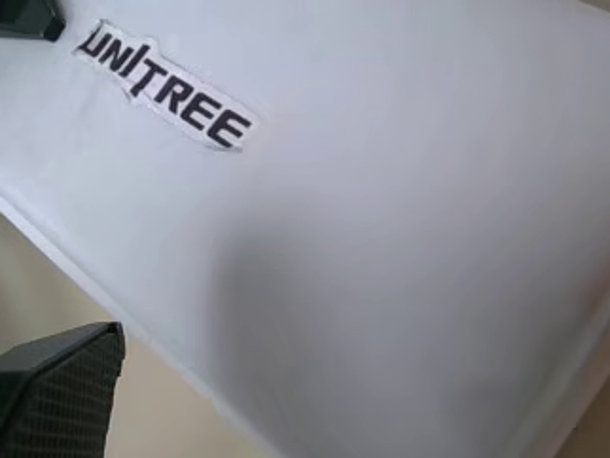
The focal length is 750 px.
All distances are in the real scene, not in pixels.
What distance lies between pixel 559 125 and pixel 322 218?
0.037 metres

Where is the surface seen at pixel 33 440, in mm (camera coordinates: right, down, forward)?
(-26, 20, 71)

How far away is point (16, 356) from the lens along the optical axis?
0.083m

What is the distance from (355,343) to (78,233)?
6.8cm

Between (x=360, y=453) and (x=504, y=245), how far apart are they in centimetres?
3.5

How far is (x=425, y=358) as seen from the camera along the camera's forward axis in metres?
0.101

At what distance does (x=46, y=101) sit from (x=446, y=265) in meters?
0.104

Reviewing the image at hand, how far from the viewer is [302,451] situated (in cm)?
10.7

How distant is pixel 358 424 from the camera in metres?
0.103

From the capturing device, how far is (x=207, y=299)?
124 millimetres

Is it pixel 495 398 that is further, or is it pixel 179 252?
pixel 179 252

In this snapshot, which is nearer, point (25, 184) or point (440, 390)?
point (440, 390)

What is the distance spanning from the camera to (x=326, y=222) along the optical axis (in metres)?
0.117

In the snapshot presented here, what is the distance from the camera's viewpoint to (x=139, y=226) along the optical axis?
0.457 ft

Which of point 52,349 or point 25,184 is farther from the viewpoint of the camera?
point 25,184

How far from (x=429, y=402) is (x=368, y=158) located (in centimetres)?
3.9

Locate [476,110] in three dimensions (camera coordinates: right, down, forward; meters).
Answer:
(0.025, -0.017, 0.110)

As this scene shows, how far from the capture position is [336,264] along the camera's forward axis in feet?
0.371

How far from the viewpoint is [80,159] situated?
0.509 feet

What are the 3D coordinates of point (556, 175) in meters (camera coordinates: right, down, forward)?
(0.034, -0.007, 0.101)

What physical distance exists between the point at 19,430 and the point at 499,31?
0.289 ft
